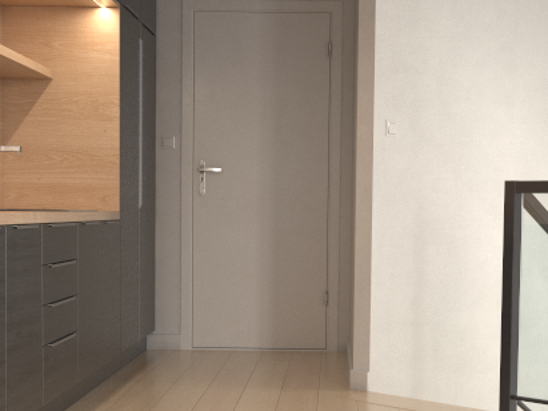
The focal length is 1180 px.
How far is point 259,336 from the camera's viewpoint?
7270 millimetres

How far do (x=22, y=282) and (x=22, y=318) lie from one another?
13 cm

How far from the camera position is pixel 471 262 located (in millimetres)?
6161

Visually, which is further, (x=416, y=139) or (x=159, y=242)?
(x=159, y=242)

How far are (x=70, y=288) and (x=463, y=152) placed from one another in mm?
2250

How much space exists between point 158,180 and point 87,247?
205 centimetres

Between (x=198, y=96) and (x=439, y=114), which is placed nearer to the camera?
(x=439, y=114)

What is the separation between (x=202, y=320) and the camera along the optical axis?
729 centimetres

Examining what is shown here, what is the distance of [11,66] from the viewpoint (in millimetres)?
5573

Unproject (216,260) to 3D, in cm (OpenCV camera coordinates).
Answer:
(-35, 34, 728)

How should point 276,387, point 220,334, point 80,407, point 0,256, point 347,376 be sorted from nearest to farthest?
1. point 0,256
2. point 80,407
3. point 276,387
4. point 347,376
5. point 220,334

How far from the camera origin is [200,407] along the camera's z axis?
5.15 metres

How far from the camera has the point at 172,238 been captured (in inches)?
288

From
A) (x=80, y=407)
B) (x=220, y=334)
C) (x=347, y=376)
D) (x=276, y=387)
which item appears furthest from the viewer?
(x=220, y=334)

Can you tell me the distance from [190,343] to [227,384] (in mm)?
1485

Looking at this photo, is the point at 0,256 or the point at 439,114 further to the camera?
the point at 439,114

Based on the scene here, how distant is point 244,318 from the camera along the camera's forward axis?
728 centimetres

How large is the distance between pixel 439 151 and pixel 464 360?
1111mm

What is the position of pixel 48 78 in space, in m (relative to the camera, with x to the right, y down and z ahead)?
(-1.13, -0.63, 6.06)

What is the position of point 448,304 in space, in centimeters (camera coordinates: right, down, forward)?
(90, 51, 604)

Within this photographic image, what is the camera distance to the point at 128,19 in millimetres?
6338

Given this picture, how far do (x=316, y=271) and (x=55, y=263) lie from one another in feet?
9.14

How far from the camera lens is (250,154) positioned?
728 cm
